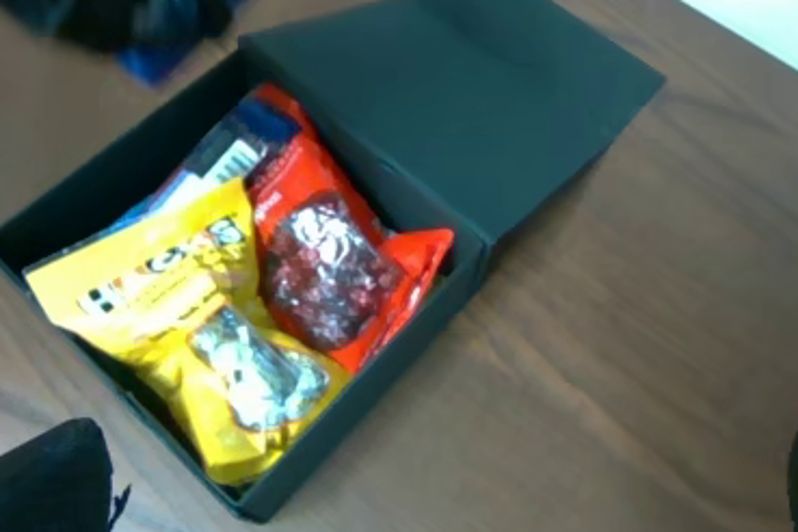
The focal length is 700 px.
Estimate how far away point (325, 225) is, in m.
0.386
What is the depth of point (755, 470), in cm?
41.6
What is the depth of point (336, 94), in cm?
42.1
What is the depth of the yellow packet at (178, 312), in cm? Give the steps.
True span ≈ 14.0 cm
Edge pixels: (131, 225), (263, 470)
Span in the image = √((263 − 131)² + (470 − 225)²) = 278 px
Depth = focal length × true span ÷ span in the image = 700 × 14.0 ÷ 278 = 35.3 cm
